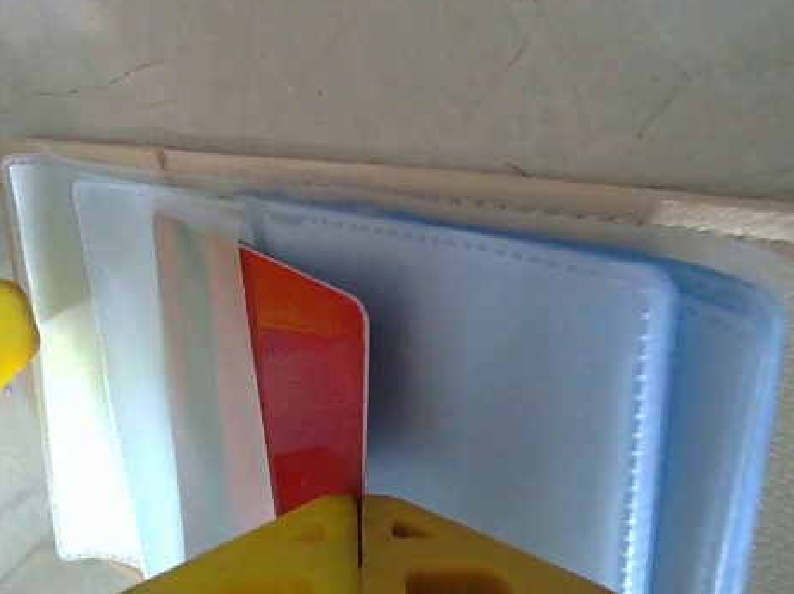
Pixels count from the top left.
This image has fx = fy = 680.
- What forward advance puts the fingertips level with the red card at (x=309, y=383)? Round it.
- approximately 1 centimeter
